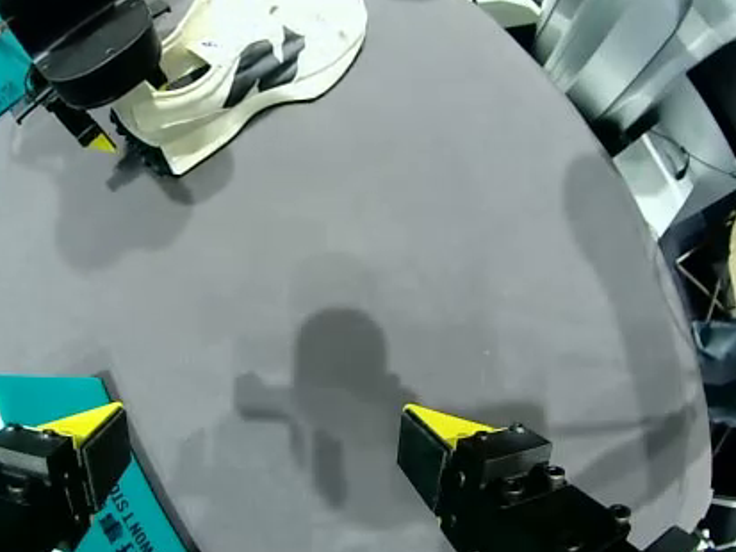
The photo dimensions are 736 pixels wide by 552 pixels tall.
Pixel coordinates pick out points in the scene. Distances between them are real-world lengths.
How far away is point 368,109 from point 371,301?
0.193m

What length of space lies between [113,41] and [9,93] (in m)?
0.357

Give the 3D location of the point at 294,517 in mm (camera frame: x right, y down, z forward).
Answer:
(-48, 195, 256)

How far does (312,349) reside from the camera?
0.955ft

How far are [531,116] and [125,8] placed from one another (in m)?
0.417

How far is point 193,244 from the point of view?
29.4cm

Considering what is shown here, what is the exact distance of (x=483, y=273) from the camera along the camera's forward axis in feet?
1.086

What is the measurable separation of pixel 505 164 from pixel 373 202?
0.506 ft

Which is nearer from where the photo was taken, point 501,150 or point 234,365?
point 234,365

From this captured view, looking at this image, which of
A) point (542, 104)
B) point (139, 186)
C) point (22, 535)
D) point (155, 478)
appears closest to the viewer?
point (22, 535)

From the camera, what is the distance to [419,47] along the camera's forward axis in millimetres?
393

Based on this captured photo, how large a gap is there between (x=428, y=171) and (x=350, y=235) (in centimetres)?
10.2

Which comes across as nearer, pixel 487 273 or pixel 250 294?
pixel 250 294

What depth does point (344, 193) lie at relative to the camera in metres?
0.328

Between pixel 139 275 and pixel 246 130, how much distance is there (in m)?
0.169

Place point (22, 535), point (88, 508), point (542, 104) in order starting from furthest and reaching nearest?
point (542, 104) > point (88, 508) > point (22, 535)

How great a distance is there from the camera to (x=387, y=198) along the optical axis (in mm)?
333

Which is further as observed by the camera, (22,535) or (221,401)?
(221,401)

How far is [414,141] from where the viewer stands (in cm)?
35.4

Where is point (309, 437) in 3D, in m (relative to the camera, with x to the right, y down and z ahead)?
(-0.042, 0.126, 0.274)

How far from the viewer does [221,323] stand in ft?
0.930

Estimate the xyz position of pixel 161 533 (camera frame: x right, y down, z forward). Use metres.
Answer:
(-0.147, 0.205, 0.211)

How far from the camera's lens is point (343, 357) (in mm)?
294
